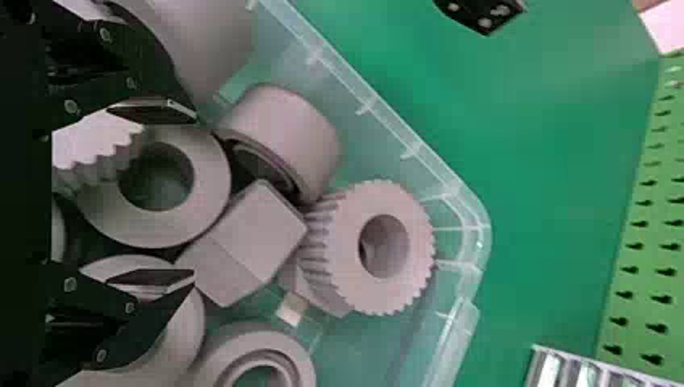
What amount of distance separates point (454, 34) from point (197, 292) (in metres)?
0.486

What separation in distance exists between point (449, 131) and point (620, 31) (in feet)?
2.016

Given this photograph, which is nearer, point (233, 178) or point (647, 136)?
point (233, 178)

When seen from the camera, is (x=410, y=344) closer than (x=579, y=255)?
Yes

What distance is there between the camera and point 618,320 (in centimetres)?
58.5

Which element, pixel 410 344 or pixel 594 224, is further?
pixel 594 224

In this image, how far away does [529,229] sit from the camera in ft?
1.759

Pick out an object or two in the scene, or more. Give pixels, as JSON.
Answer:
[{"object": "ring", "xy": [212, 189]}]

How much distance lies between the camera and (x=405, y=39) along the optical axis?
1.535 ft

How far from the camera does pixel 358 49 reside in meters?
0.432

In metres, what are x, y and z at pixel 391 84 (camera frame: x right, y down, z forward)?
(0.061, -0.144, 0.447)

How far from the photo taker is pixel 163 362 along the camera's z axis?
23.3 centimetres

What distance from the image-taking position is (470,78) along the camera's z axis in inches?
20.35

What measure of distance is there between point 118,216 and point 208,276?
71 mm

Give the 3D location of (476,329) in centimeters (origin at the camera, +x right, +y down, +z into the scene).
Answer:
(17.7, 17.7, 46.0)

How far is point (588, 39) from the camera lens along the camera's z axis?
696mm

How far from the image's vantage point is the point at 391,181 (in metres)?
0.295
